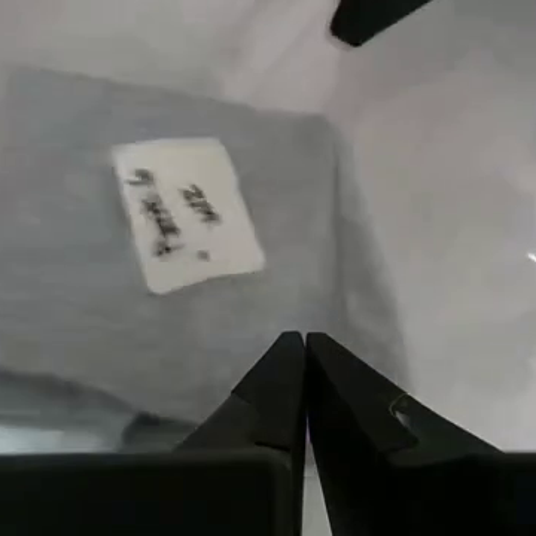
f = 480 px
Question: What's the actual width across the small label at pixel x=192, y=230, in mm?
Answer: A gripper closing on the small label at pixel x=192, y=230 needs an opening of about 43 millimetres.

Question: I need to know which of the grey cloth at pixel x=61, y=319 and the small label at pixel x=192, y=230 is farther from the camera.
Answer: When the grey cloth at pixel x=61, y=319 and the small label at pixel x=192, y=230 are compared by camera distance, the farther is the small label.

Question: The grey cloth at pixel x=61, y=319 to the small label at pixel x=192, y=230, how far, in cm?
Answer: The actual distance between the grey cloth at pixel x=61, y=319 and the small label at pixel x=192, y=230 is close to 5 centimetres.

